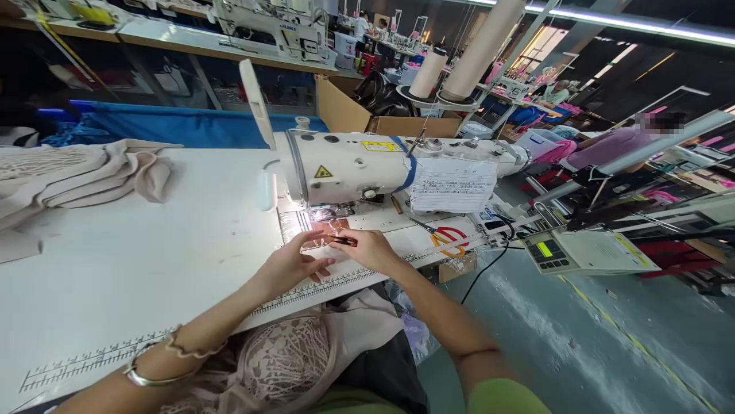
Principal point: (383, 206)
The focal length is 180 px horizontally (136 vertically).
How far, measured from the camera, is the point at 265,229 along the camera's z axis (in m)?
0.362

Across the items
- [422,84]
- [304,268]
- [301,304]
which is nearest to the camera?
[304,268]

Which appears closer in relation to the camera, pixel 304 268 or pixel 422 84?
pixel 304 268

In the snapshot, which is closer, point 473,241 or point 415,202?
point 415,202

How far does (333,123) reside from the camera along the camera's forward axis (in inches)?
24.53

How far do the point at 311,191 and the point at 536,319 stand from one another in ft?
5.861

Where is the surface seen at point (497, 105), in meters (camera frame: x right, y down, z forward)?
(1.764, -2.092, 2.815)

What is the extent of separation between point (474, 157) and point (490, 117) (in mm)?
3837

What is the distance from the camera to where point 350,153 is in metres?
0.224

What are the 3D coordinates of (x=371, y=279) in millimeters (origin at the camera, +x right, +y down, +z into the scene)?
(-26, 188, 354)

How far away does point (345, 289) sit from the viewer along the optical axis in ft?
1.085

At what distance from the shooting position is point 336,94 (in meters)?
0.541

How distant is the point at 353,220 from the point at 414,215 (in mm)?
163

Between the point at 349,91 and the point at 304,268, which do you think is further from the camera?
the point at 349,91

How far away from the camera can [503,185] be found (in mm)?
2502

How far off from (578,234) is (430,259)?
0.946ft

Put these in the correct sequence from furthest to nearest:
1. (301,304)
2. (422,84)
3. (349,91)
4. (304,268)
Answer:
(349,91) > (422,84) > (301,304) > (304,268)

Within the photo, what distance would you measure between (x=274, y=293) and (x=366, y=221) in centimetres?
25.6

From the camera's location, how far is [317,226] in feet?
1.304

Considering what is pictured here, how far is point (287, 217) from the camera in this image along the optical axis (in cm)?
38.9

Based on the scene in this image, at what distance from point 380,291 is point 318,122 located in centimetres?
82.9

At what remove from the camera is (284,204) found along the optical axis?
0.409m

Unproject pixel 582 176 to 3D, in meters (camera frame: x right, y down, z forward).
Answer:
(0.469, -0.097, 0.428)
